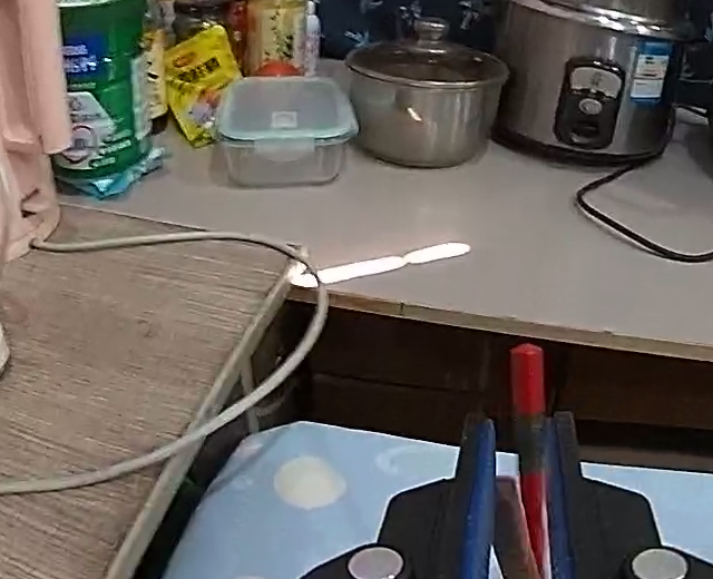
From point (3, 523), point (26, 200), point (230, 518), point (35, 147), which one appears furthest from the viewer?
point (26, 200)

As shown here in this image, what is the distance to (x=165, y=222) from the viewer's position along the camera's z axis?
0.597m

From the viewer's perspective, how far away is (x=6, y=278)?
1.692ft

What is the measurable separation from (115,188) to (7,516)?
0.417 meters

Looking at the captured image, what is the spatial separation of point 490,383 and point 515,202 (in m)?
0.192

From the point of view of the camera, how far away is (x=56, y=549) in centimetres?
31.9

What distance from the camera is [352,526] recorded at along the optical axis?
0.414 metres

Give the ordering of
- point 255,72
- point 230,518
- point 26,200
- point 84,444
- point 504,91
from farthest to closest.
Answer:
point 255,72 > point 504,91 > point 26,200 > point 230,518 > point 84,444

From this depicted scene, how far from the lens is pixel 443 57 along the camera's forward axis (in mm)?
735

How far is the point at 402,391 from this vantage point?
0.727m

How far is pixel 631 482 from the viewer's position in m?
0.431

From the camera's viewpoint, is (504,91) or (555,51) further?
(504,91)

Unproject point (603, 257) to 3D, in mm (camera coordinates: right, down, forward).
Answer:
(231, -29, 614)

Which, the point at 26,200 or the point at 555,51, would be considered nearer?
the point at 26,200

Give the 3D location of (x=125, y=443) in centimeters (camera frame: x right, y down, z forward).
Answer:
(-13.9, 9.0, 38.3)

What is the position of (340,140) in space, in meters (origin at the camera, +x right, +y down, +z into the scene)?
(-0.019, -0.148, 0.682)

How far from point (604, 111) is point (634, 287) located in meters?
0.254

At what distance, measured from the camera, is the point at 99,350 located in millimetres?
452

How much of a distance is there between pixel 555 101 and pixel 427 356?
0.323m

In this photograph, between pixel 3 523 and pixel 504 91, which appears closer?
pixel 3 523

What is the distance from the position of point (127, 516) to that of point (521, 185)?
0.557 metres

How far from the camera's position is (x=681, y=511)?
405 mm

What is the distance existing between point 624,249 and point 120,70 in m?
0.529
